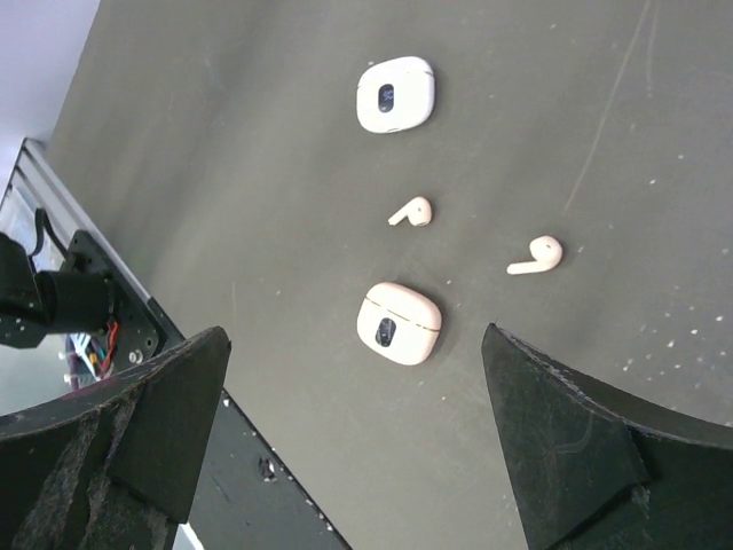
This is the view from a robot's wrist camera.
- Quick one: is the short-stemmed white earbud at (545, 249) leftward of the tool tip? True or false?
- False
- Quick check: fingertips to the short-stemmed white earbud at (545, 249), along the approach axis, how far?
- 89 mm
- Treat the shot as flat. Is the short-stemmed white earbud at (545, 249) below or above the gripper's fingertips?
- Above
